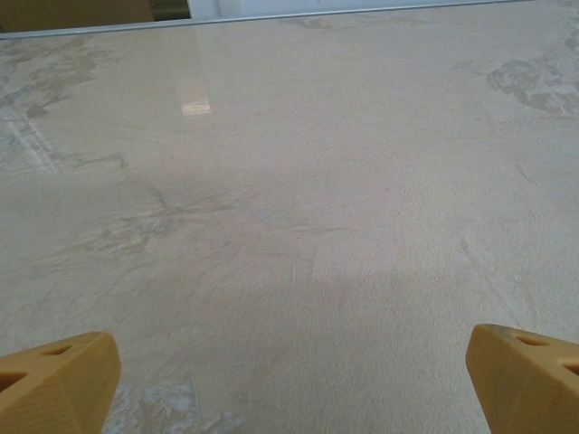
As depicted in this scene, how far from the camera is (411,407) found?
0.463 feet

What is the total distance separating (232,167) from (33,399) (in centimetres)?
17.7

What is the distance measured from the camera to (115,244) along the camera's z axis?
0.194 m

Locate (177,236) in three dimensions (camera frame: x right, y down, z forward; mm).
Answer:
(-60, 12, 197)

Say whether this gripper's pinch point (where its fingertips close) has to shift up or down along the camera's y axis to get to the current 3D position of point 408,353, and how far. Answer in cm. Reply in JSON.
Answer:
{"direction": "down", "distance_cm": 2.7}

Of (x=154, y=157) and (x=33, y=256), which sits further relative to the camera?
(x=154, y=157)

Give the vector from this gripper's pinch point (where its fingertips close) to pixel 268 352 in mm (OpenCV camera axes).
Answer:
(-9, 27, 62)

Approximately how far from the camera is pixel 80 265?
7.35 inches

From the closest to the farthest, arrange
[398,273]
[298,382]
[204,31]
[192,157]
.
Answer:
1. [298,382]
2. [398,273]
3. [192,157]
4. [204,31]

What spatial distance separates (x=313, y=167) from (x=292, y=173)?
0.014 meters

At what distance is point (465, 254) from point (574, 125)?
0.151 metres

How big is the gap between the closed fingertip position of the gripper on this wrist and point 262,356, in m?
0.068

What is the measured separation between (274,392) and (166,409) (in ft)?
0.147

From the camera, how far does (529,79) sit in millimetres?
283

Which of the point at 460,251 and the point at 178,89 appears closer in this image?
the point at 460,251

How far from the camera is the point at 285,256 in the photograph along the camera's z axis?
186mm

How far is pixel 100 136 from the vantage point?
0.253 metres

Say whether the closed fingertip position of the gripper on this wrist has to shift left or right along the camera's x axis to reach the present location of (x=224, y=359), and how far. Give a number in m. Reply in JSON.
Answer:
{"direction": "left", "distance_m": 0.028}

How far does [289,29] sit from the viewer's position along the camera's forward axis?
0.349 meters

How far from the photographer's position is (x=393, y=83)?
284mm

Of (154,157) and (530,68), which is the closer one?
(154,157)

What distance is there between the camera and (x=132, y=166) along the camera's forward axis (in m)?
0.233

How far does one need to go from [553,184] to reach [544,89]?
10.9cm

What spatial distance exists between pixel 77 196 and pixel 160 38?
0.208 metres

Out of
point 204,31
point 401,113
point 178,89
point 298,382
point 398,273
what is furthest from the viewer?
point 204,31

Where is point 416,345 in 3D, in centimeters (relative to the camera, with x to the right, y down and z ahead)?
(5.8, 5.8, 15.6)

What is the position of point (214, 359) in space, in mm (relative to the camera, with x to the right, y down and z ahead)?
(-31, 64, 155)
